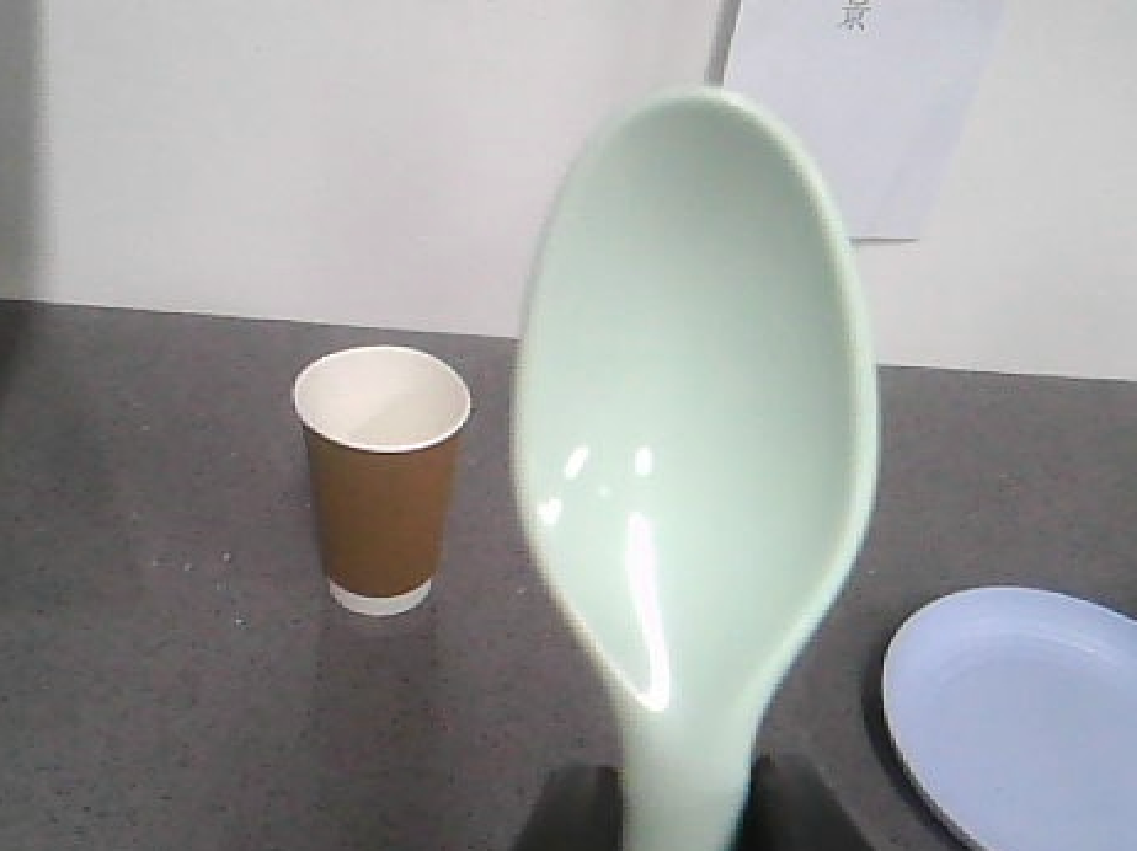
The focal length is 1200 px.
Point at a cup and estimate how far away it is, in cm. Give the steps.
Location: (385, 407)
Edges: (381, 348), (381, 613)
Apparent span = 613 - 348 = 265 px
Real span ≈ 14.6 cm
Distance from the camera = focal length · real span / apparent span = 1200 · 14.6 / 265 = 66.1 cm
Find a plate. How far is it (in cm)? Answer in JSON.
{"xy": [1089, 761], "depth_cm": 67.1}
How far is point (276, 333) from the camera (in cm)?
87.0
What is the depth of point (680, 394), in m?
0.132
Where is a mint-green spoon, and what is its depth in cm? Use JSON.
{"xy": [695, 411], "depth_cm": 13.1}
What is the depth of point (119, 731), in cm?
59.1
